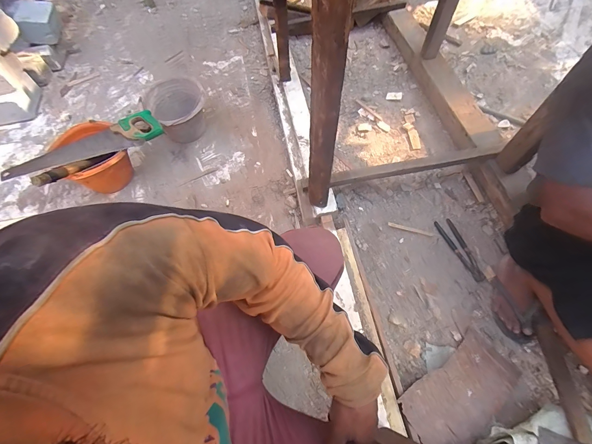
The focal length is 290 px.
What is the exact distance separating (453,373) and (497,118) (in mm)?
1017

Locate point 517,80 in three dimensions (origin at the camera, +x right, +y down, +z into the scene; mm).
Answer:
(998, -638, 1309)

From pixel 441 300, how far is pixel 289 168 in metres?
0.666

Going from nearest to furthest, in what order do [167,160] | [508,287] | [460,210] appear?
[508,287]
[460,210]
[167,160]

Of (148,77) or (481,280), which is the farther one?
(148,77)

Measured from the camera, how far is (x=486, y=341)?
0.791m

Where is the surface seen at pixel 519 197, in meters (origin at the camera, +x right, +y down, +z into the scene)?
(0.690, -0.077, 0.897)

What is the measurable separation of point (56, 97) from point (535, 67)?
86.56 inches

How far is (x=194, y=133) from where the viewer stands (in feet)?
3.849

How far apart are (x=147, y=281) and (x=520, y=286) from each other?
0.987 meters

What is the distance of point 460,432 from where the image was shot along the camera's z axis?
69.4 centimetres

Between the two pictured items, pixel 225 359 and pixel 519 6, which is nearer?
pixel 225 359

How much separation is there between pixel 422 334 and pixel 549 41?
163.1cm

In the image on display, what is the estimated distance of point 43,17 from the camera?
4.171 feet

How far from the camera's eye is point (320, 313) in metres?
0.391

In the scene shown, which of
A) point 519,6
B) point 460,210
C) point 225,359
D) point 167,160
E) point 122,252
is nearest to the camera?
point 122,252

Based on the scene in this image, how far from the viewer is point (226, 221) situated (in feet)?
1.135

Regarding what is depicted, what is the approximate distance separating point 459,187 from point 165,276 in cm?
109.4

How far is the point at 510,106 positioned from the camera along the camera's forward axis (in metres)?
1.225

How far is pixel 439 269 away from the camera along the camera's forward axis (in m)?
0.907

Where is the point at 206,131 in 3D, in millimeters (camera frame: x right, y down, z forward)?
(-368, -371, 1190)

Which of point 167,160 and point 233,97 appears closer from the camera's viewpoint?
point 167,160

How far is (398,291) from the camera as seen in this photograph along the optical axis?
34.95 inches
